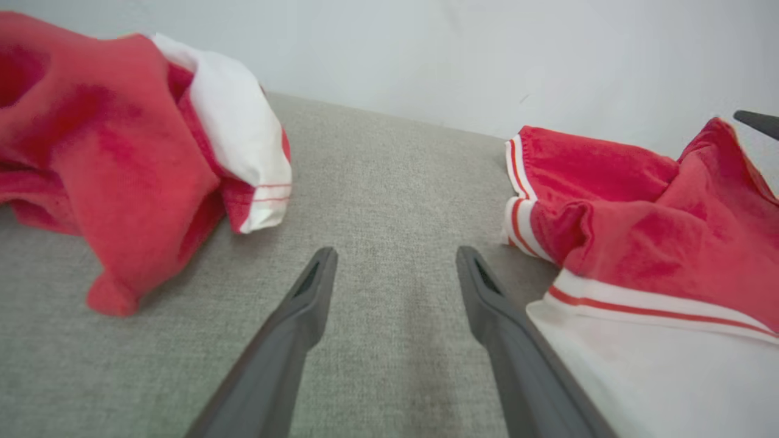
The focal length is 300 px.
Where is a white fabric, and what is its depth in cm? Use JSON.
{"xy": [241, 126], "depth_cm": 10.4}
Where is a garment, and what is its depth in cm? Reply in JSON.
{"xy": [144, 145], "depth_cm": 8.6}
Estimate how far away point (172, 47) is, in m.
0.12
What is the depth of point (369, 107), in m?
0.48
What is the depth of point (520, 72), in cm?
46.5
